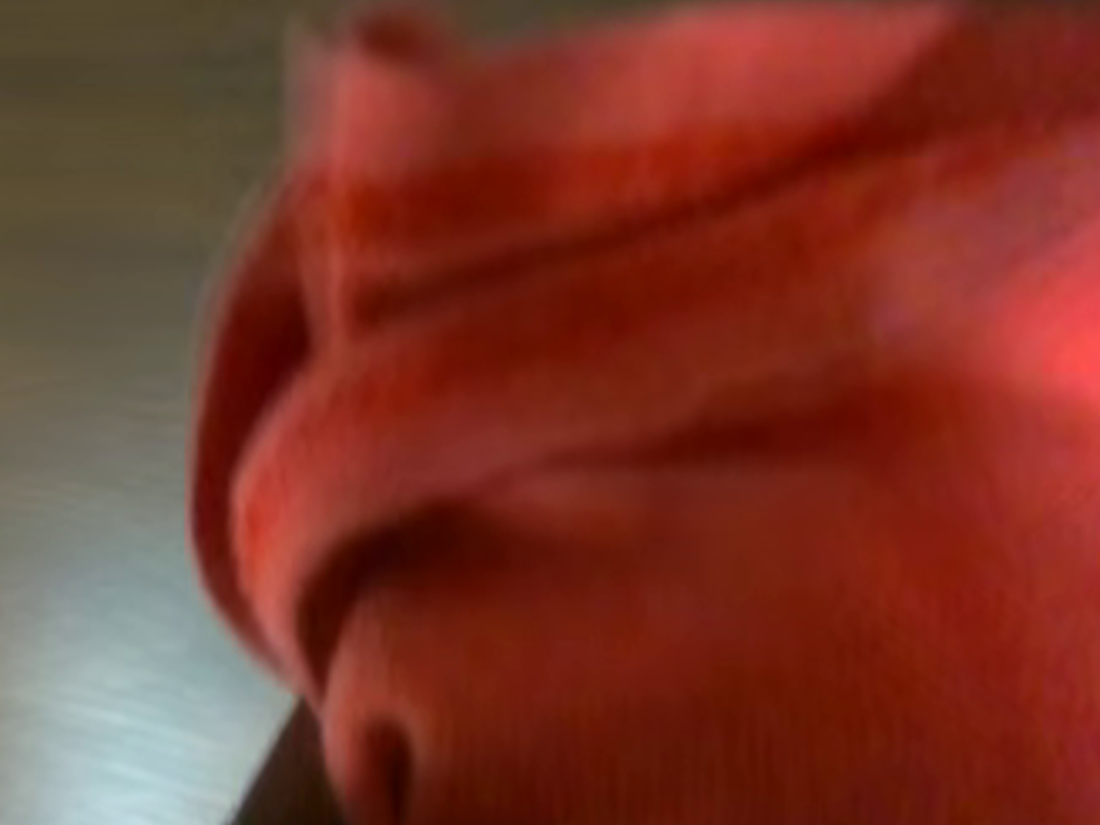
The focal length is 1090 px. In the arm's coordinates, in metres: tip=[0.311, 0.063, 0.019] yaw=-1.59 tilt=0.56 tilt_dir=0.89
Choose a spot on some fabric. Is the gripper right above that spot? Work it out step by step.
Fabric: at (836, 427)
Where the gripper would land: (506, 618)
Error right in the picture: about 0.034 m
Error up in the picture: about 0.026 m
Picture right, in the arm's axes = (cos(yaw), sin(yaw)) = (cos(-1.59), sin(-1.59)) = (-0.019, -1.000)
Picture up, in the arm's axes = (-sin(yaw), cos(yaw)) = (1.000, -0.019)
Move = error right * picture right + error up * picture up = 0.034 * (-0.019, -1.000) + 0.026 * (1.000, -0.019) = (0.025, -0.034) m
Goal = tip + move = (0.311, 0.063) + (0.025, -0.034) = (0.336, 0.029) m
Distance to move = sqrt(0.025^2 + (-0.034)^2) = 0.042 m
Lined up (within 0.02 m)? 0.042 >= 0.02, so no
